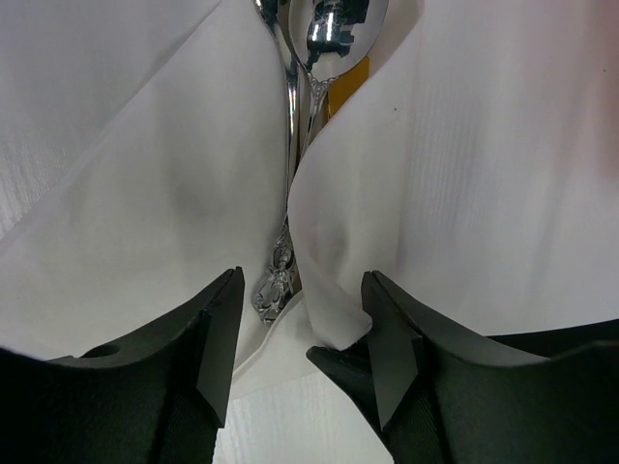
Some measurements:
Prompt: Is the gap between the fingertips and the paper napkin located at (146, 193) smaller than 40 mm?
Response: no

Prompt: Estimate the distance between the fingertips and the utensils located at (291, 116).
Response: About 68 mm from the utensils located at (291, 116).

